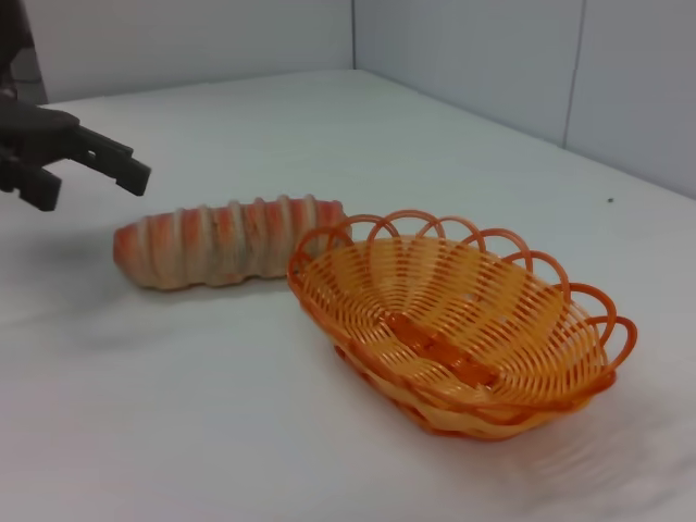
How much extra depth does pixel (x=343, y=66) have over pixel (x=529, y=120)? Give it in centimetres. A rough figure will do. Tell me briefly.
The extra depth of pixel (x=343, y=66) over pixel (x=529, y=120) is 29 cm.
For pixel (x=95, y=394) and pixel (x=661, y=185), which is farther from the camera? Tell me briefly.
Seen from the camera, of pixel (x=95, y=394) and pixel (x=661, y=185) the further one is pixel (x=661, y=185).
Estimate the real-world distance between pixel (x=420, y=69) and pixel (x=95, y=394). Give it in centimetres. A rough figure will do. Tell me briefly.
The actual distance between pixel (x=420, y=69) and pixel (x=95, y=394) is close to 62 cm.
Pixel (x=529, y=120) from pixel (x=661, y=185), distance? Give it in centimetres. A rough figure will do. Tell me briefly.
Going straight from pixel (x=529, y=120) to pixel (x=661, y=185) covers 16 cm.
